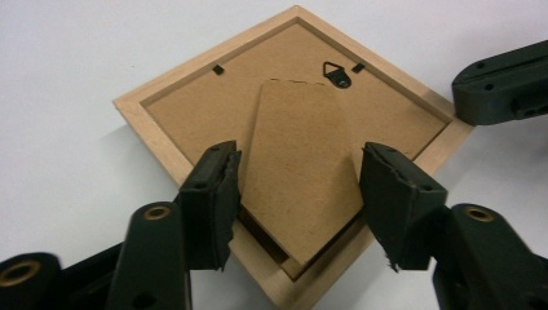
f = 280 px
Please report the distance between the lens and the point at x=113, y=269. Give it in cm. Around 6.3 centimetres.
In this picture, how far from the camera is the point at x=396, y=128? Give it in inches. Around 5.1 inches.
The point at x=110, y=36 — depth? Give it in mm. Around 200 millimetres.
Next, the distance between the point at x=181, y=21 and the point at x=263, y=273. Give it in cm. Around 19.4 centimetres.
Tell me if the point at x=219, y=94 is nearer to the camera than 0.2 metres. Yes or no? Yes.
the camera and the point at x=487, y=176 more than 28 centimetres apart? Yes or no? No.
